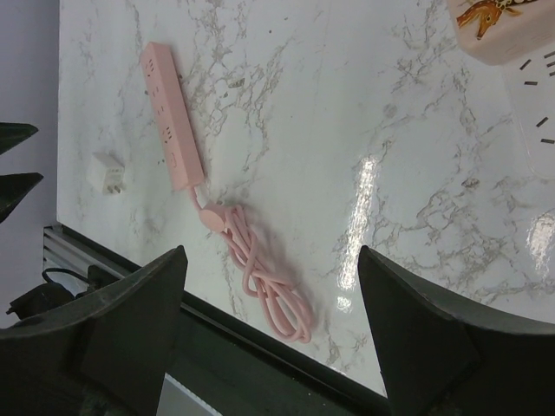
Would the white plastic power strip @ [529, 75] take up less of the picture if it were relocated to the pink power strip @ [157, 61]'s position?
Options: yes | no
yes
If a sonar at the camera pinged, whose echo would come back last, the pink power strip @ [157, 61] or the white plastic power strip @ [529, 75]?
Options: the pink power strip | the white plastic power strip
the pink power strip
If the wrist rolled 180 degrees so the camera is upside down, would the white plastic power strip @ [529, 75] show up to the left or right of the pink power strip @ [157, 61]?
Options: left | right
left
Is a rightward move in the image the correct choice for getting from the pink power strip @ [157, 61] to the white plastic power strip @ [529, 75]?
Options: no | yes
yes
